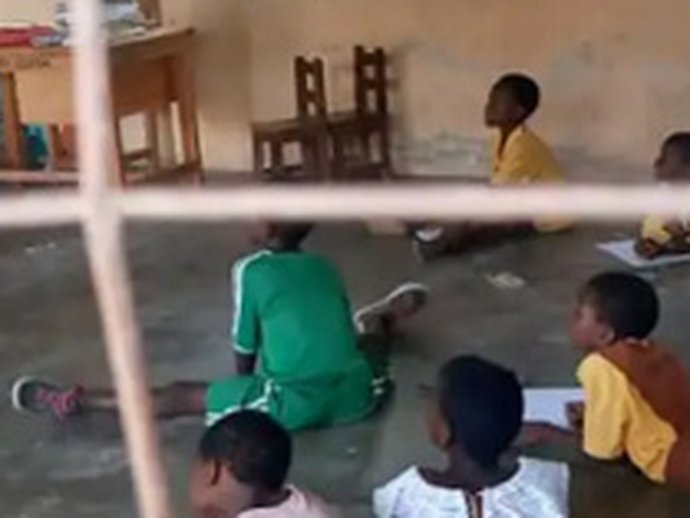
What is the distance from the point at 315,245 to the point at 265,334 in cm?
184

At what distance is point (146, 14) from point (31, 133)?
84cm

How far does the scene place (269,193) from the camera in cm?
79

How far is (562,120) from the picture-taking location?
5.38m

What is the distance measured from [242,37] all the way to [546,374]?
269 cm

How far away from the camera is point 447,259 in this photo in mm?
4762

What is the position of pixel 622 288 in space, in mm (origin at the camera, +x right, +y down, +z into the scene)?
(534, 56, 2976)

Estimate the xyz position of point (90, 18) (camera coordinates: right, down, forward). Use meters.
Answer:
(-0.13, -0.13, 0.80)

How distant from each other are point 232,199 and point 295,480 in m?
2.42

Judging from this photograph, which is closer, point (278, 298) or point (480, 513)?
point (480, 513)

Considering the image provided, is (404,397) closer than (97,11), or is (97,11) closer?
(97,11)

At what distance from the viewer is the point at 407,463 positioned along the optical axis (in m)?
3.20

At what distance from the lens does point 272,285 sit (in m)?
3.26

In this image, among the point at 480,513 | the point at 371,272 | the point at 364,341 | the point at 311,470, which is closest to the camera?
the point at 480,513

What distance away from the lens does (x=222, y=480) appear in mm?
2256

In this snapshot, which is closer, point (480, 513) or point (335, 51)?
point (480, 513)

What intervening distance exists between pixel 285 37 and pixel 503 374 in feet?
11.9

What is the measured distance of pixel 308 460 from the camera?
325 centimetres

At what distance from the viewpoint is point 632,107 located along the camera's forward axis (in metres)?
5.24

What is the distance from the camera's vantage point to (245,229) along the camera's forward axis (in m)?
5.15

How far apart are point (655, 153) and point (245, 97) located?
1660 millimetres

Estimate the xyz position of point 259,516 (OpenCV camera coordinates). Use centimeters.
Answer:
(-12, 35, 213)

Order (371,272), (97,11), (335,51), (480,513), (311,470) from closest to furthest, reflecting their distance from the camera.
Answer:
(97,11) → (480,513) → (311,470) → (371,272) → (335,51)
